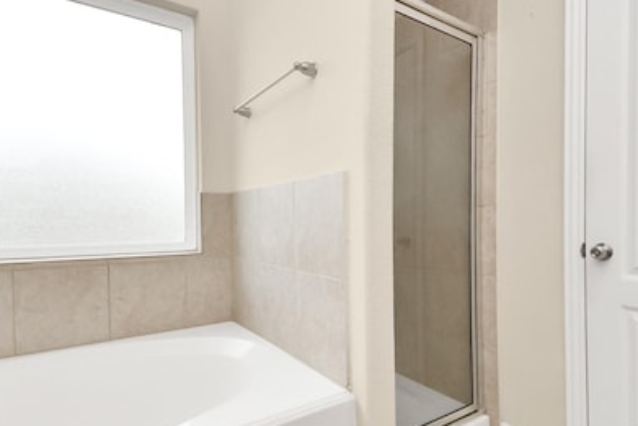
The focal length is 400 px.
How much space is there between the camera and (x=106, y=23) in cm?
180

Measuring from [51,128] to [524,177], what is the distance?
6.39ft

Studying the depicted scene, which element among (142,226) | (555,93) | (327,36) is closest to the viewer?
(327,36)

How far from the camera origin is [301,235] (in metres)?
1.39

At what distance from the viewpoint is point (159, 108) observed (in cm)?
189

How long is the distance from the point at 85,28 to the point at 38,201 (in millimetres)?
761

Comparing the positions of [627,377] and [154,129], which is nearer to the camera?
[627,377]

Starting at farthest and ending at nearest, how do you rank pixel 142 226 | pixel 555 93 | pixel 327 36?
pixel 142 226, pixel 555 93, pixel 327 36

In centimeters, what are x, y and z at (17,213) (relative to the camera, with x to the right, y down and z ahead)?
(-117, 0, 157)

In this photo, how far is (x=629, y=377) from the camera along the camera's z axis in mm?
1310

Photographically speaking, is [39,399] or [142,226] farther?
[142,226]

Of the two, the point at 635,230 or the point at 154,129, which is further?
the point at 154,129

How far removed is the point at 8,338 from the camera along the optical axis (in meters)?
1.48

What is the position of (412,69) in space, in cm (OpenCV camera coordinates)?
(41, -63, 177)

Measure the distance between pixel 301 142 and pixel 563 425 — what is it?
58.1 inches

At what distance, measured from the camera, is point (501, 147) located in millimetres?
1733

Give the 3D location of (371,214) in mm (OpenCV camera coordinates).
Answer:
(149, 7, 1111)

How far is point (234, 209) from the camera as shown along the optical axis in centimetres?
197

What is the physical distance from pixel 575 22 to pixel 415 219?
0.95 m

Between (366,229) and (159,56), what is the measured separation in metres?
1.42

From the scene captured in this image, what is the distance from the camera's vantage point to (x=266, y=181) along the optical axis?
166 cm

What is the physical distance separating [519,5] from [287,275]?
147 centimetres

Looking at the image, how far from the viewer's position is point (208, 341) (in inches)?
65.8
